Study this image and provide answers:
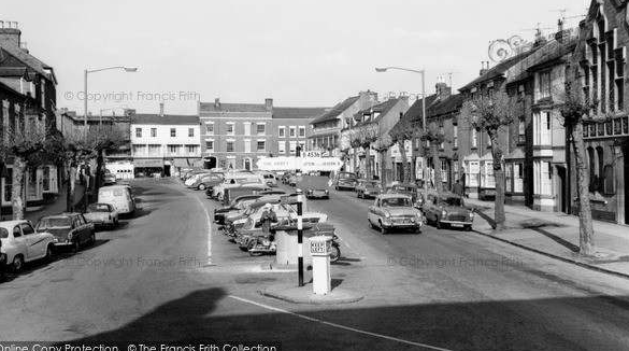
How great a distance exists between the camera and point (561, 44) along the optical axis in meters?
39.6

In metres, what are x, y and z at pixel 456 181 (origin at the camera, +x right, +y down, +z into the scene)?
(12.10, 0.50, 52.80)

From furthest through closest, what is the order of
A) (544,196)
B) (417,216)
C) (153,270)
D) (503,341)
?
(544,196), (417,216), (153,270), (503,341)

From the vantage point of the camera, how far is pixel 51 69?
55.8m

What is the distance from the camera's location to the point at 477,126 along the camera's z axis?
109 ft

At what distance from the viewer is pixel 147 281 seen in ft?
58.1

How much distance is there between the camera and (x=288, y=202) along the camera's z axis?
28.5 meters

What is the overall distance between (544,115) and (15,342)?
1312 inches

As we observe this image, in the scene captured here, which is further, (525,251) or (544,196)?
(544,196)

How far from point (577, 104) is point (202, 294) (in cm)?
1488

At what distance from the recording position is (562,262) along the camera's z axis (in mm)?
21457

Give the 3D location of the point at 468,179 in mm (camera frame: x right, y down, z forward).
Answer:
(12294, 301, 49522)

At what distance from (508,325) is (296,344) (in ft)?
14.0

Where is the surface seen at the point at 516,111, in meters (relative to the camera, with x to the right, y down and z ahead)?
(13.25, -4.19, 40.62)

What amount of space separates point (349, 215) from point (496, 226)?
9997mm

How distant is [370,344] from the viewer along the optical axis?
35.2ft

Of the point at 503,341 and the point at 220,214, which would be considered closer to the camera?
the point at 503,341

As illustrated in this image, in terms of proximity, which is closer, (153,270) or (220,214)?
(153,270)

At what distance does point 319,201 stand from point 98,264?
87.2 ft

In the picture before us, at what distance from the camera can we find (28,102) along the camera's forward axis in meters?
43.8

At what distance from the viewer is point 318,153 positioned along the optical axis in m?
22.2

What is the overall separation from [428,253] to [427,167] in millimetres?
37800

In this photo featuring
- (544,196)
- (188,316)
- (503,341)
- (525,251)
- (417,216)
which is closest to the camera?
(503,341)
